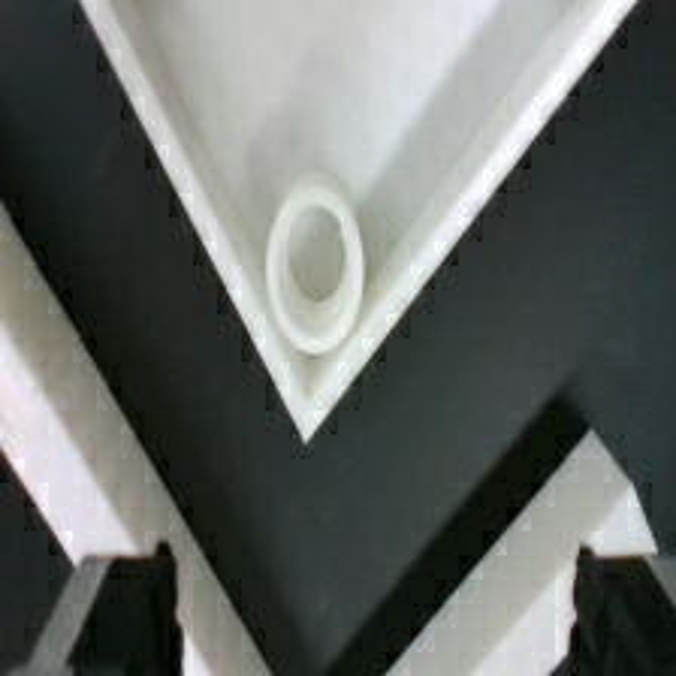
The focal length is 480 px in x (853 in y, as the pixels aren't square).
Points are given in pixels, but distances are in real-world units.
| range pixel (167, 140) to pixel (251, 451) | 8.1cm |
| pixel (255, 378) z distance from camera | 19.3cm |
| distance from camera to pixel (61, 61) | 17.1cm |
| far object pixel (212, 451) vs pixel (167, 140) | pixel (212, 451) |
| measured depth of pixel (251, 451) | 19.8cm |
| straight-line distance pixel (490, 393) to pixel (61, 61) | 17.8cm |
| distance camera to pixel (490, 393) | 19.9cm |
